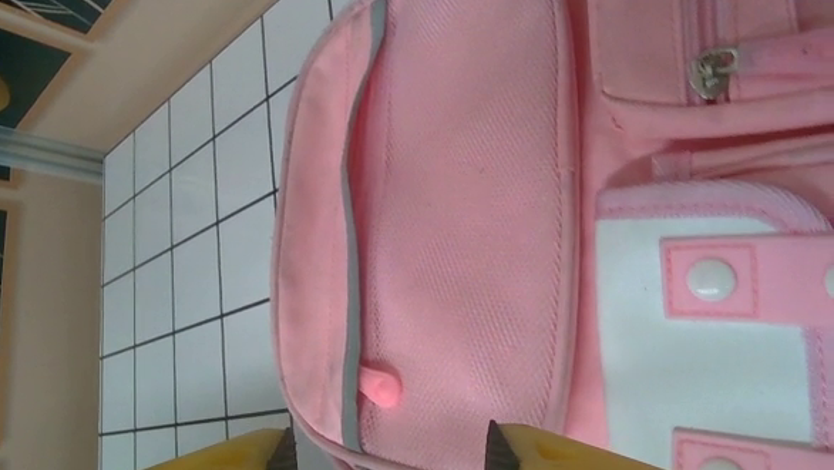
To set a sponge in the same half of the image as the part of the backpack near (557,202), should the robot put it in the right or left half? Right
Would you need to subtract from the pink strap near (763,278)'s x-coordinate to reach the centre's x? Yes
Which way should the camera turn, left or right, for the backpack near (557,202) to leave the frame before whatever is at the centre of the current view does? Left
